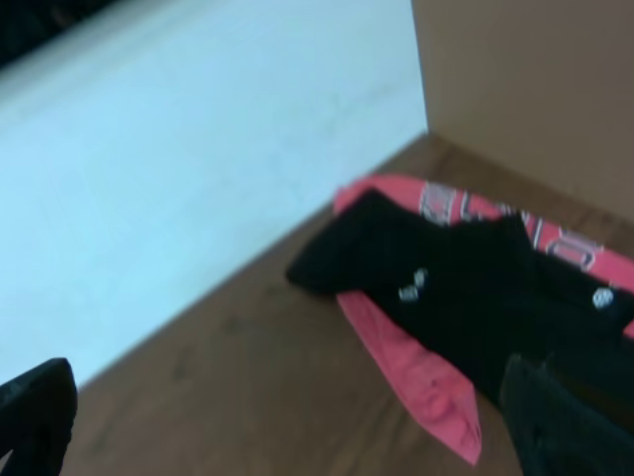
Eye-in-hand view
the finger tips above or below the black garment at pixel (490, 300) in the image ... Below
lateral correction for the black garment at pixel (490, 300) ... Right
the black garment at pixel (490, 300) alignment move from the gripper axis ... 22.4 cm to the right and 19.4 cm down
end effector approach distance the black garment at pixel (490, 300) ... 33.4 cm
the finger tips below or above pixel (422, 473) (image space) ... Above
